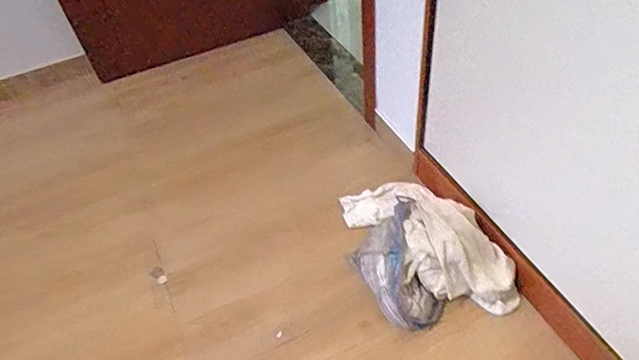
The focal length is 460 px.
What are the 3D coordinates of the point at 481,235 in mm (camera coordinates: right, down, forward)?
(403, 139, 1155)

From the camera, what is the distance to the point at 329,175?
1.62 metres

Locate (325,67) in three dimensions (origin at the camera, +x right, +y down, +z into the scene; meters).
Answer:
(0.031, -0.598, 2.464)

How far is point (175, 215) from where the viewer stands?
4.865 feet

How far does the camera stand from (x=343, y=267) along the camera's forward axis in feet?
4.25

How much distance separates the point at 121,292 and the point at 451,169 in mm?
976

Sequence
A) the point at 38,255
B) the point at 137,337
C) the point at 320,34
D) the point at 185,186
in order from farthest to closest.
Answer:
the point at 320,34 > the point at 185,186 > the point at 38,255 > the point at 137,337

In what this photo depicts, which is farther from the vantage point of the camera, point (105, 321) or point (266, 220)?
point (266, 220)

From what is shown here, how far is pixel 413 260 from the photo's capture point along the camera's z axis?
113.9 centimetres

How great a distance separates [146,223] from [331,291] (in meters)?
0.62

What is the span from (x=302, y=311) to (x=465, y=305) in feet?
1.38

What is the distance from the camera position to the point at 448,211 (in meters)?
1.15

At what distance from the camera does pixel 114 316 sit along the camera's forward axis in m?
1.20

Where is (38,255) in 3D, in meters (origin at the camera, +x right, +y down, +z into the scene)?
(-0.810, 0.216, 1.334)

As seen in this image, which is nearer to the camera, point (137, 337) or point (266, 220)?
point (137, 337)

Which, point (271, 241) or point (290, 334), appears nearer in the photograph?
point (290, 334)

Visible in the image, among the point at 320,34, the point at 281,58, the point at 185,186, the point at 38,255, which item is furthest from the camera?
the point at 320,34

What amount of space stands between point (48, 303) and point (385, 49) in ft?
3.89

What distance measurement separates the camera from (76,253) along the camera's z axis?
53.39 inches

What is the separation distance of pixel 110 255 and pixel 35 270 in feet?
0.67

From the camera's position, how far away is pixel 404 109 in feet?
4.79

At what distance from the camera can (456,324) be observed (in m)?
1.15

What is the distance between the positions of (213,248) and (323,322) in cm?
43.4
